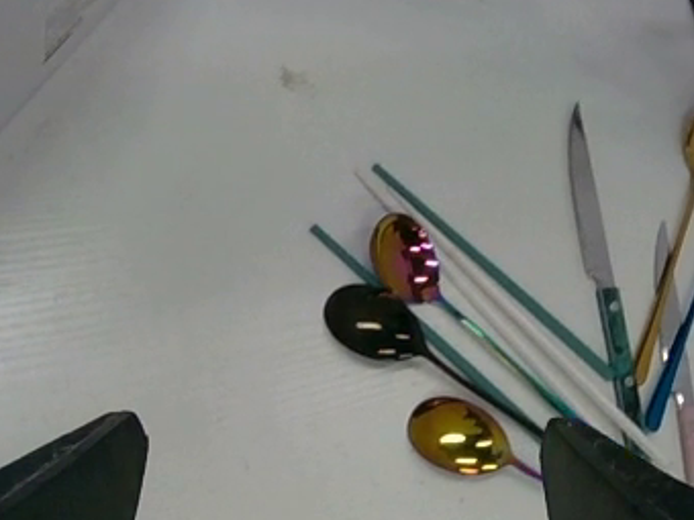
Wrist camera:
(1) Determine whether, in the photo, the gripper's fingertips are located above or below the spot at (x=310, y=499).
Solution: above
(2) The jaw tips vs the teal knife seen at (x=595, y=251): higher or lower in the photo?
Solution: lower
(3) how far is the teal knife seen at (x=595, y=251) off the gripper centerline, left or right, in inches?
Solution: right: 5.5 in
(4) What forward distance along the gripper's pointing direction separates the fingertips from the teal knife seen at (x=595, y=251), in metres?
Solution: 0.267 m
